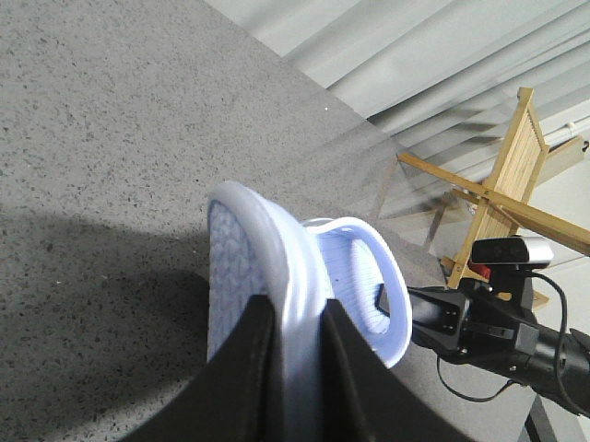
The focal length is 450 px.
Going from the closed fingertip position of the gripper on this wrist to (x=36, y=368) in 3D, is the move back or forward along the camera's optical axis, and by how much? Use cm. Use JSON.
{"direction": "forward", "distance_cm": 9.5}

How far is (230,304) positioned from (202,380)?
0.229 ft

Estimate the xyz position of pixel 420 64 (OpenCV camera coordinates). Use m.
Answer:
(0.207, -0.228, 0.755)

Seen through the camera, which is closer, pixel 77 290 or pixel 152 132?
pixel 77 290

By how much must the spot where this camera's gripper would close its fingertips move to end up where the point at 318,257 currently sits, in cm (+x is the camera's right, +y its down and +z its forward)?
(0.7, -1.8, 0.8)

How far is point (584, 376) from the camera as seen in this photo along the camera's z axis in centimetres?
40.0

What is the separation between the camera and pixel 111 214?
0.280 metres

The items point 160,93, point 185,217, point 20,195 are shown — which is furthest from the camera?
point 160,93

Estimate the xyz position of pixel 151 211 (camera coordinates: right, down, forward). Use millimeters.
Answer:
(-98, 6, 309)

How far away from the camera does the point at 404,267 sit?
723 millimetres

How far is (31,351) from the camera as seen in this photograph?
0.213m

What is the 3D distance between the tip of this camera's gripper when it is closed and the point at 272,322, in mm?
19

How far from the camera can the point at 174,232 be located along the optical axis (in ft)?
1.051

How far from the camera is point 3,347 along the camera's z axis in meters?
0.203

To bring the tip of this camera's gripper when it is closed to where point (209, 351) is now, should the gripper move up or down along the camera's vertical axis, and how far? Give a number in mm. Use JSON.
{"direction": "down", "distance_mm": 25}

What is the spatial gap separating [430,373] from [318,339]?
60.0 centimetres

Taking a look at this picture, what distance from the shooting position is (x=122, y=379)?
0.245 metres

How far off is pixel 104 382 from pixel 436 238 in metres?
0.829

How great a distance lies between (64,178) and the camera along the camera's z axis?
0.860 ft

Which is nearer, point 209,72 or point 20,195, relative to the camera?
point 20,195

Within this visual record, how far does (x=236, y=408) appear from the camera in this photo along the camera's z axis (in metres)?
0.068

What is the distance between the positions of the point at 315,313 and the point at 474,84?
0.838 metres

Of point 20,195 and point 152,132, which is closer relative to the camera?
point 20,195

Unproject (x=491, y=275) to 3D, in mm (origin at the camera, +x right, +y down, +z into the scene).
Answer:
(180, 67, 420)

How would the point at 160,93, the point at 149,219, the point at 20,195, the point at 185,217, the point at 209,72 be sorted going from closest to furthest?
the point at 20,195, the point at 149,219, the point at 185,217, the point at 160,93, the point at 209,72

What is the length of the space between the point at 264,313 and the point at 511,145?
0.838m

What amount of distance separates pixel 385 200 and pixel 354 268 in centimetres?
49.9
